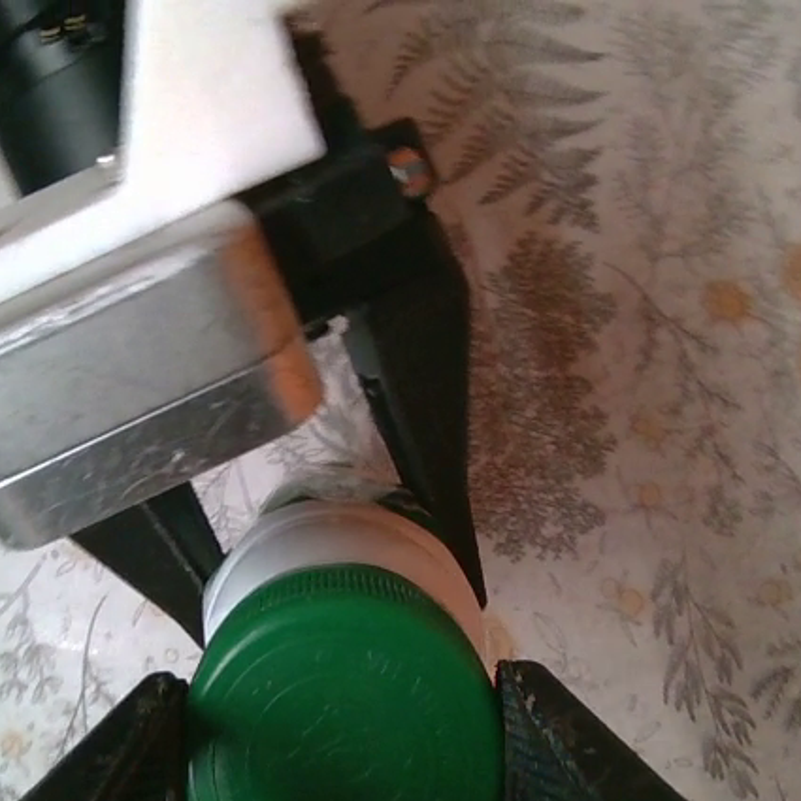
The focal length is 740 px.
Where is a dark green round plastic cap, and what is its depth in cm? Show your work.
Position in the image: (345, 754)
Edge pixels: (191, 735), (500, 735)
Span in the image = 500 - 191 = 309 px
Actual span ≈ 3.8 cm
Distance = focal length * actual span / span in the image = 740 * 3.8 / 309 = 9.1 cm
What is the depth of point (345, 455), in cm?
32.1
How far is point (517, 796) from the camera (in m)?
0.086
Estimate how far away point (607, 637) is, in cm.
31.4
